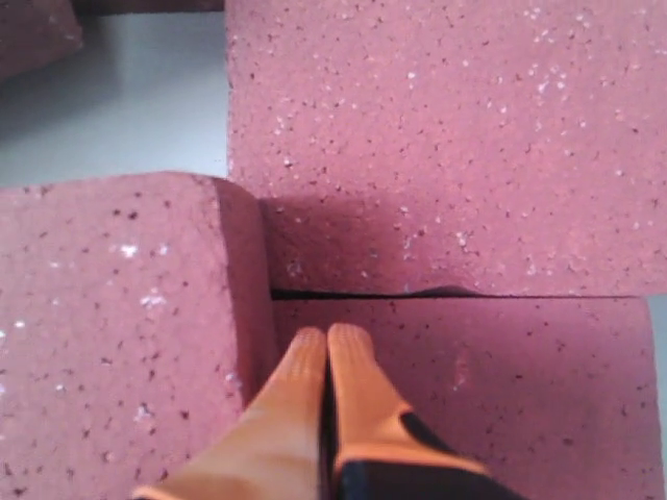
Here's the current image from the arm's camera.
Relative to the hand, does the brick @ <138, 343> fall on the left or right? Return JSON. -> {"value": "left"}
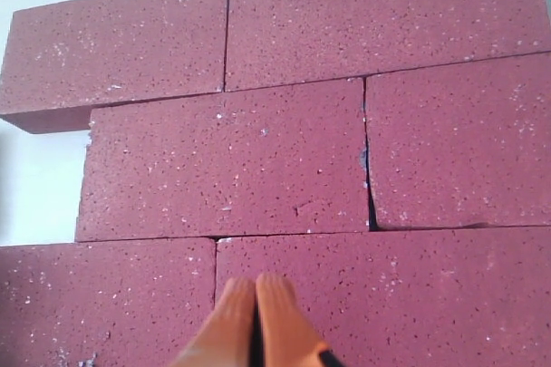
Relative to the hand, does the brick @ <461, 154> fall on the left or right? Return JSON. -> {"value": "right"}
